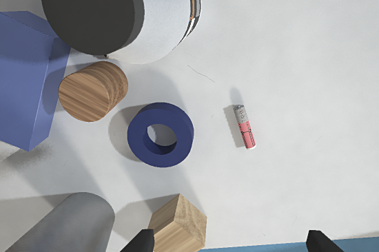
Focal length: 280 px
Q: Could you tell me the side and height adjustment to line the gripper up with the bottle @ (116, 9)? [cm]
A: left by 3.9, up by 8.9
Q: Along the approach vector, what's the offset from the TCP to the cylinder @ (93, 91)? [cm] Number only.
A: 11.8
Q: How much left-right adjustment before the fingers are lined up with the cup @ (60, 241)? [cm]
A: left by 13.9
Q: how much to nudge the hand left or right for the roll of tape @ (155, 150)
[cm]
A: left by 6.4
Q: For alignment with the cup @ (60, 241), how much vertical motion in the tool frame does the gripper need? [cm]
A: down by 9.3
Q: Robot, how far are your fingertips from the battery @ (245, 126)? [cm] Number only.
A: 15.3
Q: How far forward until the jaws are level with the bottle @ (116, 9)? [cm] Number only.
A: 1.4
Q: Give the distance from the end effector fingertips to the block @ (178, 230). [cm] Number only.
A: 16.7
